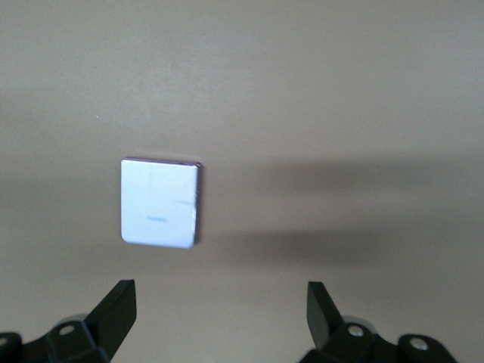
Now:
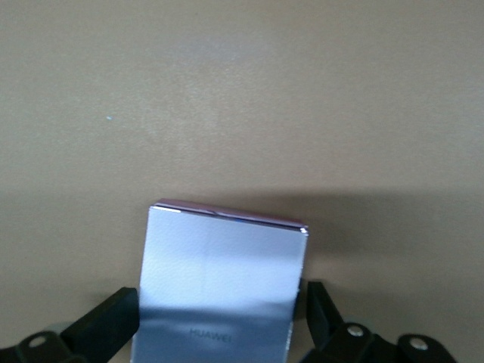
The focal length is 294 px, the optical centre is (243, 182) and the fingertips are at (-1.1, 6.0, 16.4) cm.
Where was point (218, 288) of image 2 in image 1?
[158, 197]
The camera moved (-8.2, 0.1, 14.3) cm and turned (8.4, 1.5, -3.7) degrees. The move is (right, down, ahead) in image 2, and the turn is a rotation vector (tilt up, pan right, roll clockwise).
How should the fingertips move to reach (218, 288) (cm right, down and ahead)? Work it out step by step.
Same point in image 1: (158, 197)
Lens distortion: small
Corrected for the turn = (158, 197) rotated by (-8.4, -1.5, 3.7) degrees = (146, 235)
Disparity in x = 146 - 218 = -72 px
Pixels from centre = 146 - 243 = -97 px
Depth = (focal length × move right - pixels from centre × move ahead) / disparity = (294 × (-8.2) - (-97) × 14.3) / (-72) = (-2410.8 - (-1387.1)) / (-72) = -1023.7 / (-72) = 14.2 cm
Right of the camera = (x - centre x) × depth / focal length = (218 - 243) × 14.2 / 294 = -1.2 cm
Down from the camera = (y - centre y) × depth / focal length = (288 - 182) × 14.2 / 294 = 5.1 cm
From the fingertips = (right, down, depth) - fingertips = (-1.2, 5.1, 14.2) - (-1.1, 6.0, 16.4) = (-0.1, -0.9, -2.2) cm
Between the fingers? maybe
